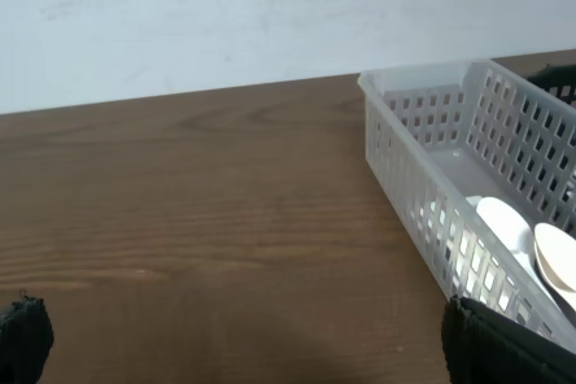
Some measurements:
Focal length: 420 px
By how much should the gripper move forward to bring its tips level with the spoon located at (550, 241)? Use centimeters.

approx. 16.7 cm

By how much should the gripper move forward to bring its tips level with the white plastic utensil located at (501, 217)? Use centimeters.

approx. 20.4 cm

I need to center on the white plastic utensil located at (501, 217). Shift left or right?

right

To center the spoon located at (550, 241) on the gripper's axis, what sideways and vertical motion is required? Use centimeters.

right 21.4 cm / down 9.8 cm

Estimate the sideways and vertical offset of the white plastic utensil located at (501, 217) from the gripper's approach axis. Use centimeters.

right 20.0 cm / down 10.1 cm

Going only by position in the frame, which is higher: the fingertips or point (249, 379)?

the fingertips

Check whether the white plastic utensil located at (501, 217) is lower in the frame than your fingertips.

no

